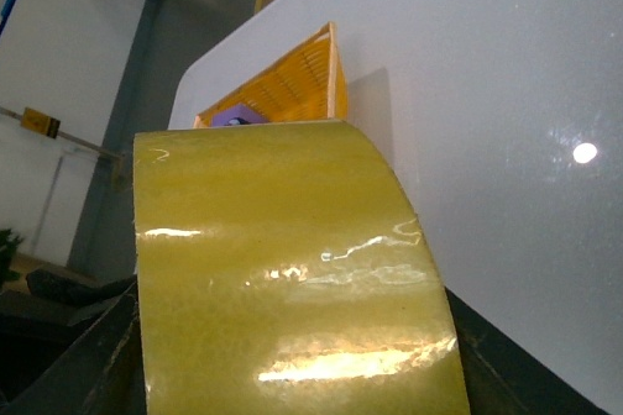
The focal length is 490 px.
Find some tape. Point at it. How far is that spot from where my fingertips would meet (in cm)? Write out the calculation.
Where the fingertips would meet: pixel (287, 285), depth ≈ 10.0 cm
Tape: pixel (286, 280), depth ≈ 7.7 cm
Ahead = object depth - fingertip depth = 7.7 - 10.0 = -2.3 cm
Right of the fingertips ≈ -0.2 cm
Down from the fingertips ≈ -0.6 cm
Distance = √(ahead² + right² + down²) = √((-2.3)² + (-0.2)² + (-0.6)²) = 2.4 cm
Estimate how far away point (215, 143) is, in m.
0.095
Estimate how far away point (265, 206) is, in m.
0.084
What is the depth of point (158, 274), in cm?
7.6
